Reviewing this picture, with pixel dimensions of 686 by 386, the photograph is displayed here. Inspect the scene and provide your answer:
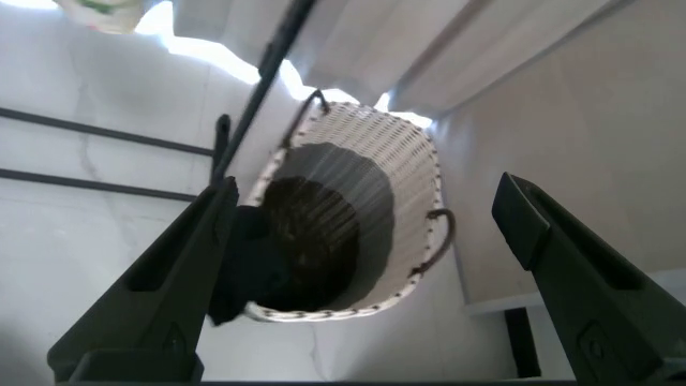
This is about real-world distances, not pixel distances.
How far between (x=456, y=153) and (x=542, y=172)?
35.2 cm

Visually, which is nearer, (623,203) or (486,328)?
(623,203)

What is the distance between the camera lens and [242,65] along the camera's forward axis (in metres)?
1.078

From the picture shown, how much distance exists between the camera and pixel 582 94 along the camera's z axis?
1069 millimetres

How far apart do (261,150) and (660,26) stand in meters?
1.169

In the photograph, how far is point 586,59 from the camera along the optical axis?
107.0cm

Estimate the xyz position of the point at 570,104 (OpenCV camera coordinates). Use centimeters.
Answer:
(74.8, -26.8, 109.4)

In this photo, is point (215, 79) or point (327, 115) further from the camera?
point (215, 79)

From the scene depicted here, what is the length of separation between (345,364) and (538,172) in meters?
0.862

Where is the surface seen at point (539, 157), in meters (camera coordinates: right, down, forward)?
(0.676, -0.105, 1.145)

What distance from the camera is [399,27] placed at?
1.027 meters

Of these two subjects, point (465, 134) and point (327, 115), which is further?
point (465, 134)

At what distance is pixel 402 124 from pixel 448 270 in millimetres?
699

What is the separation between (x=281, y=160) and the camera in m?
0.555

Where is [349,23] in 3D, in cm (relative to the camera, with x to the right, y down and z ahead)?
(3.8, -47.9, 100.4)

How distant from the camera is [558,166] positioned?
43.02 inches

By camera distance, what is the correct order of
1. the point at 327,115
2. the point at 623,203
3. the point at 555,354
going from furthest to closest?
the point at 555,354, the point at 623,203, the point at 327,115

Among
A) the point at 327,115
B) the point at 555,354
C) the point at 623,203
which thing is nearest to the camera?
the point at 327,115

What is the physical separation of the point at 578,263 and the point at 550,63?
1296 millimetres

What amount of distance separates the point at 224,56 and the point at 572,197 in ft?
3.769

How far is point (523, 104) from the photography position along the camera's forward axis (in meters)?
1.218

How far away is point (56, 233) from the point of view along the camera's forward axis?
722 millimetres

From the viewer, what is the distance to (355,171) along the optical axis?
0.884 metres
